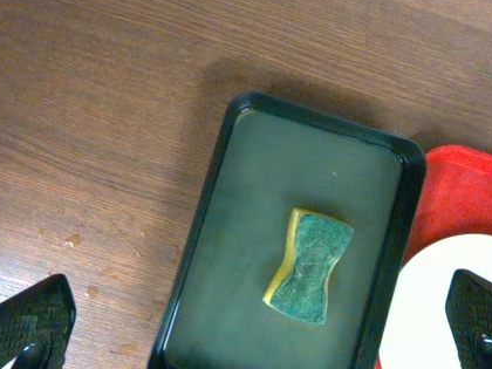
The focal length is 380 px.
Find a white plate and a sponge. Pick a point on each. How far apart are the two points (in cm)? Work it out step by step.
White plate: pixel (417, 346), depth ≈ 36.4 cm
Sponge: pixel (318, 239), depth ≈ 34.4 cm
Gap across the image ≈ 14.6 cm
Depth gap = 36.4 − 34.4 = 2.0 cm
Total distance = √(gap across the image² + depth gap²) = √(14.6² + 2.0²) = 14.7 cm
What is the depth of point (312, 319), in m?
0.338
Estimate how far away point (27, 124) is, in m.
0.363
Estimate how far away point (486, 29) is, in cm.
40.4
